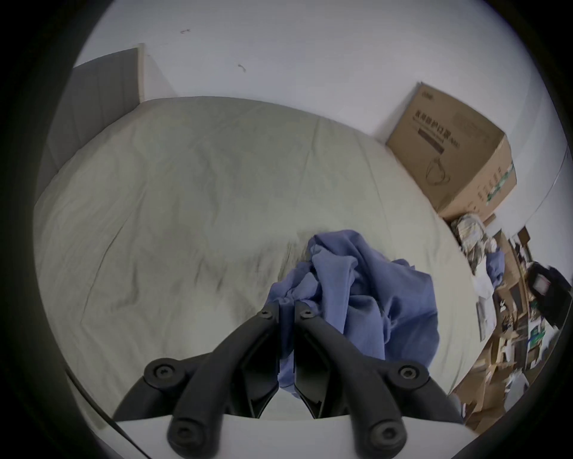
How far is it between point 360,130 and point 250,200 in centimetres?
91.2

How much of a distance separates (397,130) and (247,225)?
106.2 cm

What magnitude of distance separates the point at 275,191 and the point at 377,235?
0.23 m

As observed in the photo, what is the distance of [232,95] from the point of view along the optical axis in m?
0.66

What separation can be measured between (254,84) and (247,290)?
905 millimetres

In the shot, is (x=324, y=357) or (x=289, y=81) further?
(x=289, y=81)

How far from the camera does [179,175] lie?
10.57 inches

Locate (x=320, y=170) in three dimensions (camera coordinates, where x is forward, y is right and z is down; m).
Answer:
(0.394, 0.084, -0.147)

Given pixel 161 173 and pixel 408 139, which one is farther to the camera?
pixel 408 139

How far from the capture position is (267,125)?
486mm

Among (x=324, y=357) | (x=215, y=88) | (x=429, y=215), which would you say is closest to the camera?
(x=324, y=357)

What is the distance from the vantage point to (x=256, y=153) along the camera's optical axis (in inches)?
14.46

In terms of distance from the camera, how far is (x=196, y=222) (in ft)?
0.74

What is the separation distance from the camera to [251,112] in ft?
1.77

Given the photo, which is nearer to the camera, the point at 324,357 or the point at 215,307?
the point at 324,357

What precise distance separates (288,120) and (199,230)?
1.846ft

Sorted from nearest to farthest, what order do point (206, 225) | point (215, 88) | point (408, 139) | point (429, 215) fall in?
point (206, 225)
point (429, 215)
point (215, 88)
point (408, 139)

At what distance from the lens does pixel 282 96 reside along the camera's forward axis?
684mm

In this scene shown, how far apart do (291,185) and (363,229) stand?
16.8cm

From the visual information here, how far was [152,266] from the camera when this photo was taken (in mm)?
171

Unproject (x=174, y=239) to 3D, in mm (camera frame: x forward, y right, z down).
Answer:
(201, -155, 13)

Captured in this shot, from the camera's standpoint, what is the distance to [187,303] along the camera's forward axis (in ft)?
0.54

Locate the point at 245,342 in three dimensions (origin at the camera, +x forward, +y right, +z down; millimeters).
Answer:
(64, -18, 50)
